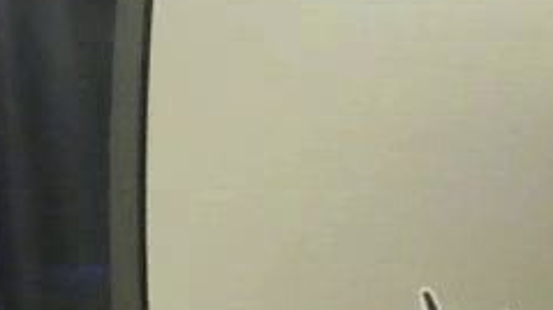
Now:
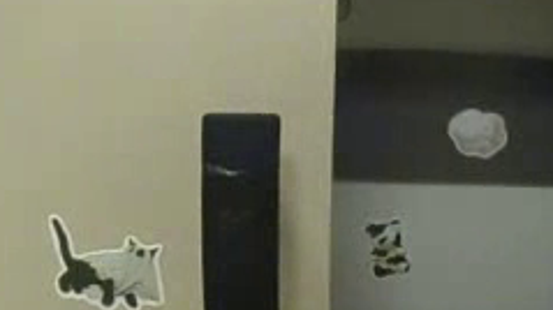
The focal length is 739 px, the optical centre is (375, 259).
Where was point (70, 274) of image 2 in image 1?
out of view
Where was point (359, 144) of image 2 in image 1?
out of view
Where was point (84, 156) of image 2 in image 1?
[461, 226]
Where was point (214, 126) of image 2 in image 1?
out of view
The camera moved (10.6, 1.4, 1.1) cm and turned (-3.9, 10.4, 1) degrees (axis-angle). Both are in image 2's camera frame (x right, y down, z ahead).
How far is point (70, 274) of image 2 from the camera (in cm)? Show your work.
Same point in image 1: out of view, so can't triangulate
Depth by eye ≈ 31.5 cm
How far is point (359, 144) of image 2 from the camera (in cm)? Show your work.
Same point in image 1: out of view, so can't triangulate
Depth by eye ≈ 61.9 cm
